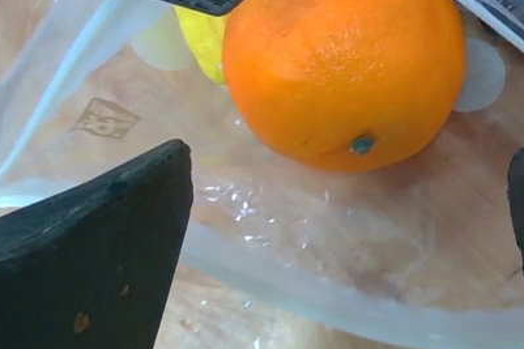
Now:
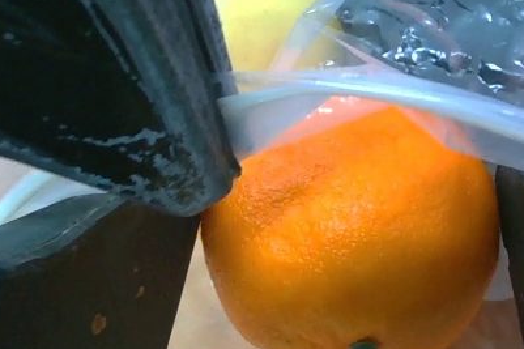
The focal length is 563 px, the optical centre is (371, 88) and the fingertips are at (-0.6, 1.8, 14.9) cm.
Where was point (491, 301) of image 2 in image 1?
[464, 112]
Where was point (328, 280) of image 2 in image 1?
[331, 90]
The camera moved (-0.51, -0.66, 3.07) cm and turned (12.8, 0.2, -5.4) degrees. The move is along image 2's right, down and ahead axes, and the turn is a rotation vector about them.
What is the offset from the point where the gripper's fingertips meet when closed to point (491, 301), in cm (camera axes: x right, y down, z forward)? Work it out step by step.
Match in image 1: (464, 112)
Lens distortion: small
Without the rotation = (464, 112) rotated by (-12.8, -0.2, 5.4) degrees = (457, 250)
Parallax in y = 250 - 301 = -51 px
Pixels from centre = 250 - 88 = 162 px
Depth = (focal length * move down - pixels from centre * move ahead) / parallax = (563 * (-0.66) - 162 * 3.07) / (-51) = (-371.58 - 497.34) / (-51) = -868.92 / (-51) = 17.0 cm
Right of the camera = (x - centre x) * depth / focal length = (491 - 371) * 17.0 / 563 = 3.6 cm
Down from the camera = (y - centre y) * depth / focal length = (301 - 88) * 17.0 / 563 = 6.4 cm
From the fingertips = (right, down, depth) - fingertips = (3.6, 6.4, 17.0) - (-0.6, 1.8, 14.9) = (4.2, 4.6, 2.1) cm
Is that point where the fingertips would close? no
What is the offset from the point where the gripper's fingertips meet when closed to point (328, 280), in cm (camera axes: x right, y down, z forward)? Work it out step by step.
Match in image 1: (331, 90)
Lens distortion: small
Without the rotation = (331, 90) rotated by (-12.8, -0.2, 5.4) degrees = (322, 214)
Parallax in y = 214 - 280 = -66 px
Pixels from centre = 214 - 88 = 126 px
Depth = (focal length * move down - pixels from centre * move ahead) / parallax = (563 * (-0.66) - 126 * 3.07) / (-66) = (-371.58 - 386.82) / (-66) = -758.4 / (-66) = 11.5 cm
Right of the camera = (x - centre x) * depth / focal length = (328 - 371) * 11.5 / 563 = -0.9 cm
Down from the camera = (y - centre y) * depth / focal length = (280 - 88) * 11.5 / 563 = 3.9 cm
From the fingertips = (right, down, depth) - fingertips = (-0.9, 3.9, 11.5) - (-0.6, 1.8, 14.9) = (-0.3, 2.1, -3.4) cm
Is that point where the fingertips would close? maybe
